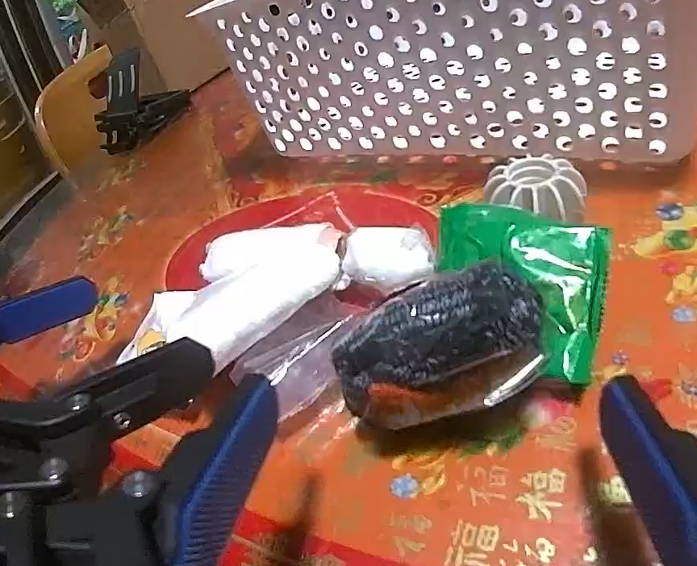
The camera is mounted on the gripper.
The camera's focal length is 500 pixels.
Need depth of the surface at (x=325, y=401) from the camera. 7.3 inches
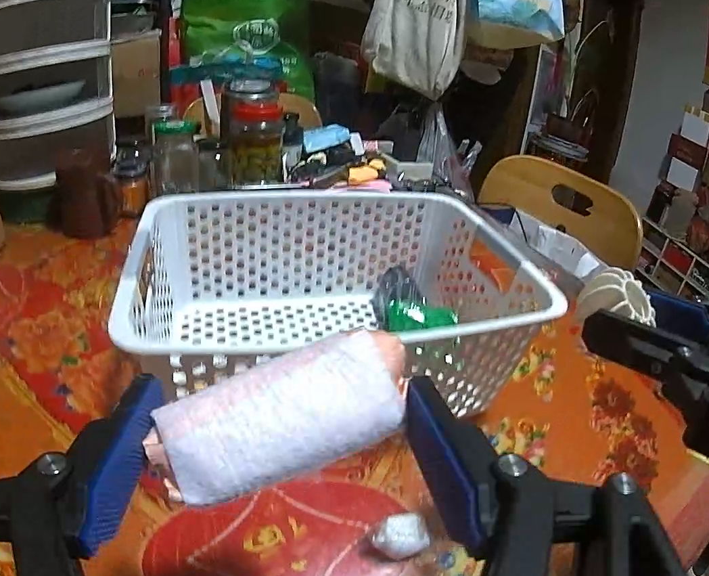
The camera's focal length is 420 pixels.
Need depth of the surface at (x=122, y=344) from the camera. 7.3 inches
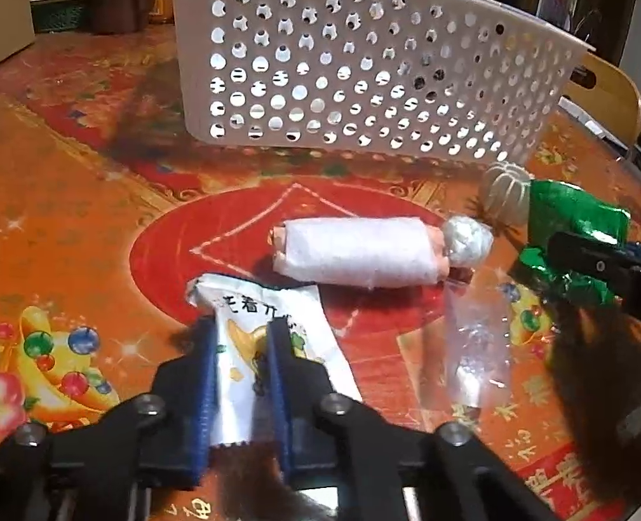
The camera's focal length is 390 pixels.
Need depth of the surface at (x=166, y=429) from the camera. 2.8 inches
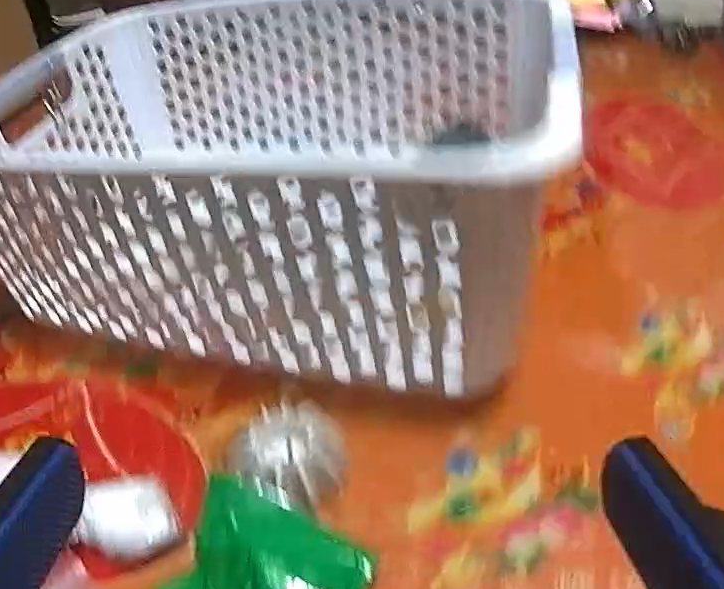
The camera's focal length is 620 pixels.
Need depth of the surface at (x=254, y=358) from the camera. 10.3 inches
